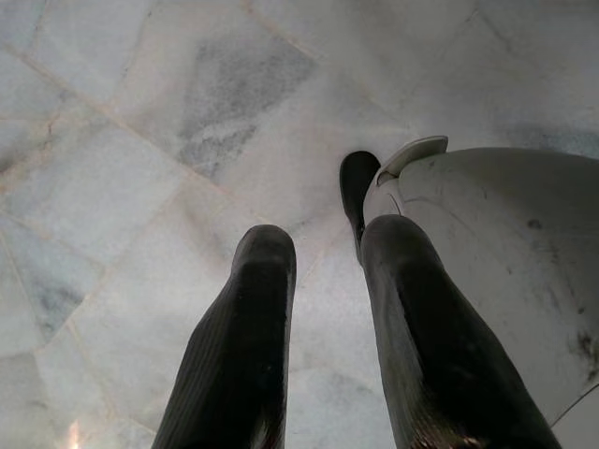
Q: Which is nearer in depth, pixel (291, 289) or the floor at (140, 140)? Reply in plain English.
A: Of pixel (291, 289) and the floor at (140, 140), nearest the camera position is pixel (291, 289).
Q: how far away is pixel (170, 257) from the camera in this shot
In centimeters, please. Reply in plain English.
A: The distance between the lens and pixel (170, 257) is 65 centimeters.
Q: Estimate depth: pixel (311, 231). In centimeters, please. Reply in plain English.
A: Seen from the camera, pixel (311, 231) lies at a depth of 64 centimeters.
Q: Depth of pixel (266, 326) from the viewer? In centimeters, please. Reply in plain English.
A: Pixel (266, 326) lies at roughly 6 centimeters from the camera.
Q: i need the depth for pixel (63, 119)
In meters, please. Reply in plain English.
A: Seen from the camera, pixel (63, 119) lies at a depth of 0.62 meters.
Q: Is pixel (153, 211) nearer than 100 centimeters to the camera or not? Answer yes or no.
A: Yes
